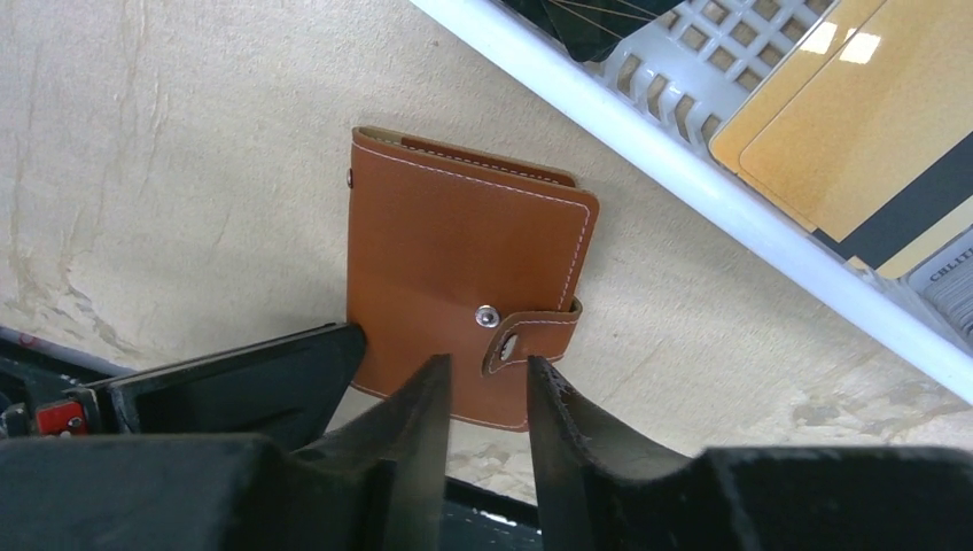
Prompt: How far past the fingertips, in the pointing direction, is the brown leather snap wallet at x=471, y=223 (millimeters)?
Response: 37 mm.

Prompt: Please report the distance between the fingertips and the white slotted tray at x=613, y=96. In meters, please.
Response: 0.082 m.

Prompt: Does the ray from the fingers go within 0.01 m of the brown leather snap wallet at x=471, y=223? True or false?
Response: False.

